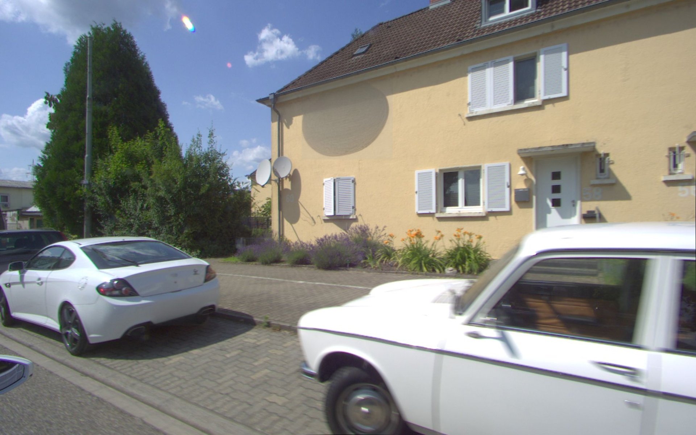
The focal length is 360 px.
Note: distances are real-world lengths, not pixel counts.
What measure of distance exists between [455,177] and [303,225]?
610 centimetres

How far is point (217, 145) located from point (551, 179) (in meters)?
13.4

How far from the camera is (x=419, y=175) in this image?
11.3m

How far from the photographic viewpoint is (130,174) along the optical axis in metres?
17.1

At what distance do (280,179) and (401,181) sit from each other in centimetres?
533

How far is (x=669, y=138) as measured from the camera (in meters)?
8.17

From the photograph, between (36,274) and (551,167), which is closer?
(36,274)

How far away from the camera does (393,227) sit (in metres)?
11.9

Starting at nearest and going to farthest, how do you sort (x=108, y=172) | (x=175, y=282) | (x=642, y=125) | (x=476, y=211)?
(x=175, y=282) < (x=642, y=125) < (x=476, y=211) < (x=108, y=172)

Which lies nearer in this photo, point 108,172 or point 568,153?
point 568,153

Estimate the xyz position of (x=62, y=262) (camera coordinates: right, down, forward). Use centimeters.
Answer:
(-377, 49, 469)

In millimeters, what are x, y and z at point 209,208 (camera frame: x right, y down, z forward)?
(-5956, -660, 15267)

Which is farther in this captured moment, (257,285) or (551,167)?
(551,167)

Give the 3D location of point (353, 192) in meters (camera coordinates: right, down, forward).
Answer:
(0.18, -1.08, 12.73)

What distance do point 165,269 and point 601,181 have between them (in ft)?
31.9

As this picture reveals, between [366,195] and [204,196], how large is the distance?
6938 millimetres

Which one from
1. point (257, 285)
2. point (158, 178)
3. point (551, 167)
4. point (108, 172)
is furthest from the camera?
point (108, 172)

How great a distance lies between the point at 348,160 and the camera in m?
12.9

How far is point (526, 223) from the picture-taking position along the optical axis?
32.1ft

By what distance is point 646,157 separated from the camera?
27.5 feet

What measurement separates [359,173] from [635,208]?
7778 mm

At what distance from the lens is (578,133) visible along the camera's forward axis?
910 cm

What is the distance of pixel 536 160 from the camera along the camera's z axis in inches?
378
